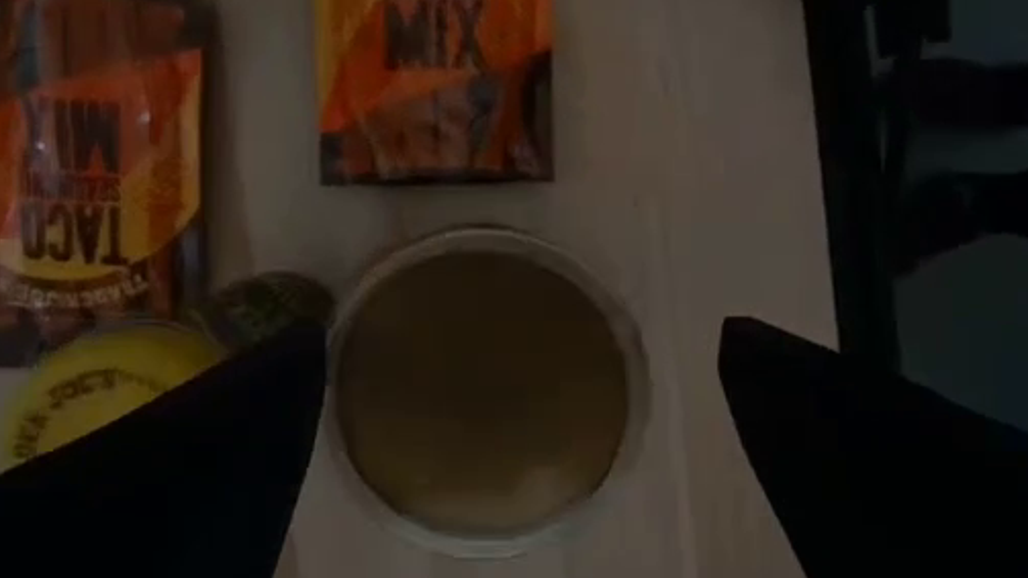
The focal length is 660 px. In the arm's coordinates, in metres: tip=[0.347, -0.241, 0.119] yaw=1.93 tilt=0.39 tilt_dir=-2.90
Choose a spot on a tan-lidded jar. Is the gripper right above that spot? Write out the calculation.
Tan-lidded jar: pixel (483, 384)
Spot straight below the gripper: (524, 348)
Gap right in the image: about -0.007 m
Gap up in the image: about -0.007 m
Image right, in the arm's axes = (cos(yaw), sin(yaw)) = (cos(1.93), sin(1.93)) = (-0.352, 0.936)
Image up, in the arm's axes = (-sin(yaw), cos(yaw)) = (-0.936, -0.352)
Move = gap right * image right + gap up * image up = -0.007 * (-0.352, 0.936) + (-0.007) * (-0.936, -0.352) = (0.009, -0.004) m
New position = tip + move = (0.347, -0.241) + (0.009, -0.004) = (0.356, -0.245) m
Distance to move = sqrt(0.009^2 + (-0.004)^2) = 0.010 m
Lined up (within 0.02 m)? 0.010 < 0.02, so yes
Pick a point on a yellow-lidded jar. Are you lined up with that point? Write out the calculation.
Yellow-lidded jar: pixel (95, 405)
Spot straight below the gripper: (524, 348)
Gap right in the image: about -0.074 m
Gap up in the image: about -0.011 m
Image right, in the arm's axes = (cos(yaw), sin(yaw)) = (cos(1.93), sin(1.93)) = (-0.352, 0.936)
Image up, in the arm's axes = (-sin(yaw), cos(yaw)) = (-0.936, -0.352)
Move = gap right * image right + gap up * image up = -0.074 * (-0.352, 0.936) + (-0.011) * (-0.936, -0.352) = (0.036, -0.065) m
New position = tip + move = (0.347, -0.241) + (0.036, -0.065) = (0.383, -0.306) m
Distance to move = sqrt(0.036^2 + (-0.065)^2) = 0.074 m
Lined up (within 0.02 m)? 0.074 >= 0.02, so no
